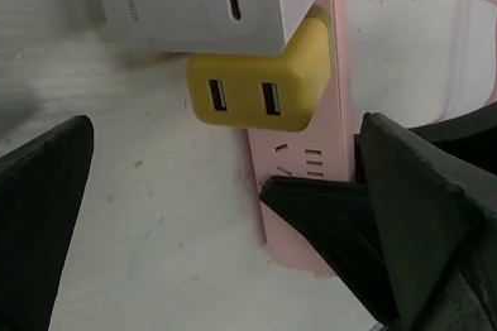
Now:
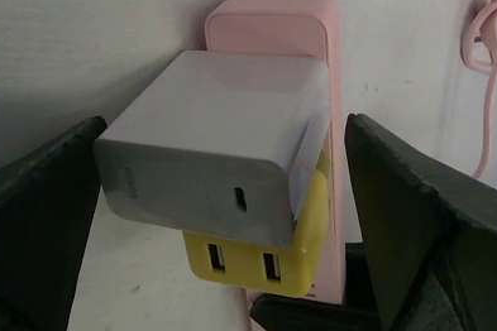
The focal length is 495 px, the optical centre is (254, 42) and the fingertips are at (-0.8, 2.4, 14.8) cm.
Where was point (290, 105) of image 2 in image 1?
out of view
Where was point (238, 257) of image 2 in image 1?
[238, 91]
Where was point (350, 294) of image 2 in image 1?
[358, 174]
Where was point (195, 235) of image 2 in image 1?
[196, 66]
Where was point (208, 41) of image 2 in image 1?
out of view
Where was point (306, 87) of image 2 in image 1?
out of view
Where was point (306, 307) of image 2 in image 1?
[313, 185]
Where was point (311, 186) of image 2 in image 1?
[308, 24]
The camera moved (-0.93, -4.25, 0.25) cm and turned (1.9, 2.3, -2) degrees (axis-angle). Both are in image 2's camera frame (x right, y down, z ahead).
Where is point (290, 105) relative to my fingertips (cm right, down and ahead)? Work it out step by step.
Match in image 1: out of view, so can't triangulate
Depth by eye ≈ 13.7 cm
Right of the camera = (x - centre x) × depth / focal length = (290 - 254) × 13.7 / 495 = 1.0 cm
Down from the camera = (y - centre y) × depth / focal length = (105 - 42) × 13.7 / 495 = 1.7 cm
Offset = (right, down, depth) - fingertips = (1.0, 1.7, 13.7) - (-0.8, 2.4, 14.8) = (1.8, -0.7, -1.1) cm
Between the fingers? maybe
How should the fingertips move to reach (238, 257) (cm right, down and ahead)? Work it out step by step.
Match in image 1: (238, 91)
Lens distortion: small
With the camera's turn undone = (238, 91) rotated by (-1.9, -2.3, 2) degrees = (216, 107)
Shift in y = 107 - 257 = -150 px
Pixels from centre = 107 - 42 = 65 px
Depth = (focal length × move down - pixels from centre × move ahead) / shift = (495 × (-4.25) - 65 × 0.25) / (-150) = (-2103.75 - 16.25) / (-150) = -2120 / (-150) = 14.1 cm
Right of the camera = (x - centre x) × depth / focal length = (238 - 254) × 14.1 / 495 = -0.5 cm
Down from the camera = (y - centre y) × depth / focal length = (257 - 42) × 14.1 / 495 = 6.1 cm
Offset = (right, down, depth) - fingertips = (-0.5, 6.1, 14.1) - (-0.8, 2.4, 14.8) = (0.3, 3.7, -0.7) cm
Between the fingers? no
